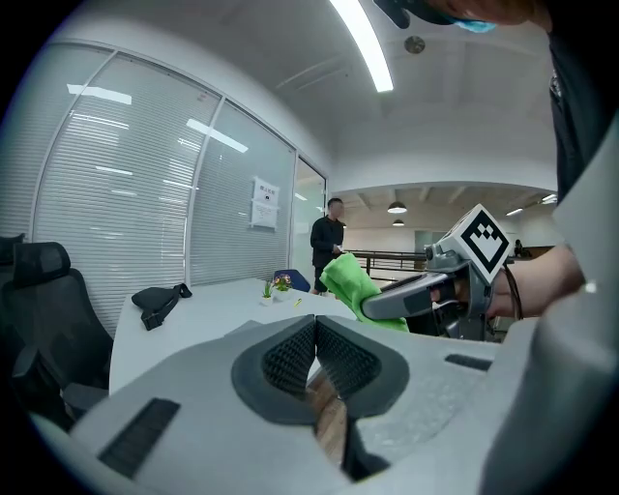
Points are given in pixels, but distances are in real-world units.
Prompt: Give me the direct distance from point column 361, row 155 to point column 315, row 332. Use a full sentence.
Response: The 3D distance between point column 361, row 155 and point column 315, row 332 comes to 303cm.

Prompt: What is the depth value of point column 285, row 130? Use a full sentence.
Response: From the viewpoint of this photo, point column 285, row 130 is 155cm away.

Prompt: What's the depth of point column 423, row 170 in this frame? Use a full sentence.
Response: The photo places point column 423, row 170 at a depth of 185cm.

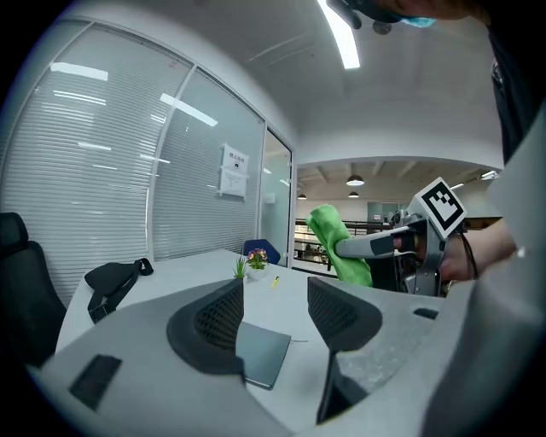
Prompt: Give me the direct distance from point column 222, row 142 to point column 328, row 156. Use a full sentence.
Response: The 3D distance between point column 222, row 142 and point column 328, row 156 comes to 191cm.

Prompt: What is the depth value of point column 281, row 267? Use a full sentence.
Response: From the viewpoint of this photo, point column 281, row 267 is 76cm away.

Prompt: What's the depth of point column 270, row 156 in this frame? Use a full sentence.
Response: The photo places point column 270, row 156 at a depth of 182cm.

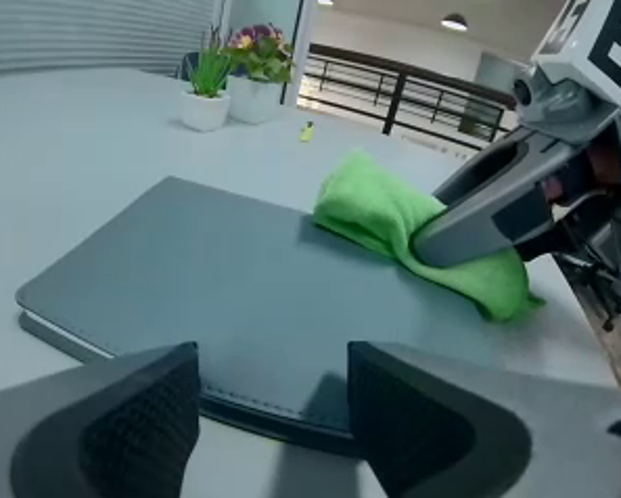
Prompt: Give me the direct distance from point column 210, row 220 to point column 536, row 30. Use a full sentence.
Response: The 3D distance between point column 210, row 220 and point column 536, row 30 comes to 434cm.

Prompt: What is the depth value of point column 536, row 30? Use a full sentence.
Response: From the viewpoint of this photo, point column 536, row 30 is 269cm away.

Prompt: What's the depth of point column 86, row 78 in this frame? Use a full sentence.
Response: The photo places point column 86, row 78 at a depth of 52cm.

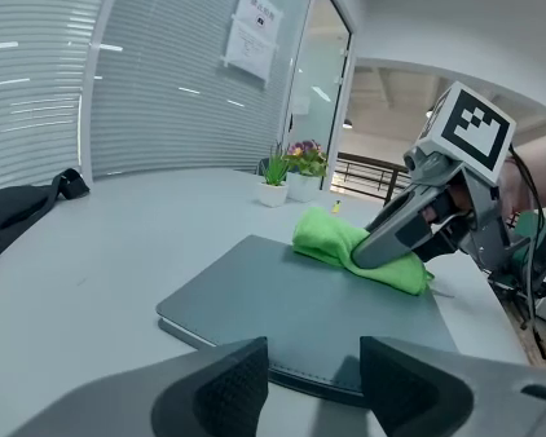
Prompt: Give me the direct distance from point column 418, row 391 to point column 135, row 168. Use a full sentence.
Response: The 3D distance between point column 418, row 391 and point column 135, row 168 comes to 90cm.

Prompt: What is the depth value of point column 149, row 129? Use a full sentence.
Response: From the viewpoint of this photo, point column 149, row 129 is 68cm away.

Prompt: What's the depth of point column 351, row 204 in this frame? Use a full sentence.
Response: The photo places point column 351, row 204 at a depth of 53cm.

